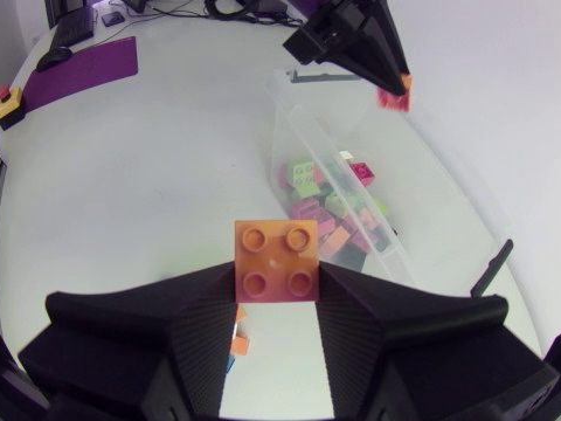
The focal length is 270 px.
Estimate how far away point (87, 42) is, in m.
0.554
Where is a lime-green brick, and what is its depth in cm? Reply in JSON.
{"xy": [300, 174], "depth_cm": 27.9}
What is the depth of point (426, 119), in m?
0.544
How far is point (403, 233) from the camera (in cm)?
37.2
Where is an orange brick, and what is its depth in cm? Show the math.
Pixel: (275, 243)
Endpoints: (235, 262), (316, 260)
Size in pixels = √((316 − 235)² + (262 − 260)²) = 81 px
Physical size ≈ 2.9 cm
Distance from the camera = focal length × physical size / size in pixels = 270 × 2.9 / 81 = 9.7 cm
